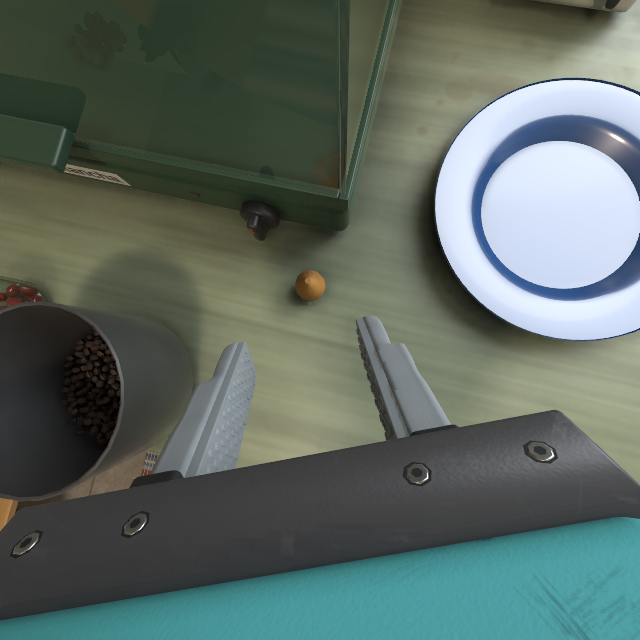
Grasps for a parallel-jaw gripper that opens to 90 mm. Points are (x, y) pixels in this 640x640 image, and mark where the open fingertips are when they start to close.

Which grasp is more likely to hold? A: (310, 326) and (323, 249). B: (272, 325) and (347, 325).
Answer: A

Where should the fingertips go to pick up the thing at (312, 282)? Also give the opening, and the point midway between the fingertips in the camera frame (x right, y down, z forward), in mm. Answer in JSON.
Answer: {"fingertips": [[284, 300], [336, 273]], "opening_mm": 42, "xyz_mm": [-7, -24, 234]}

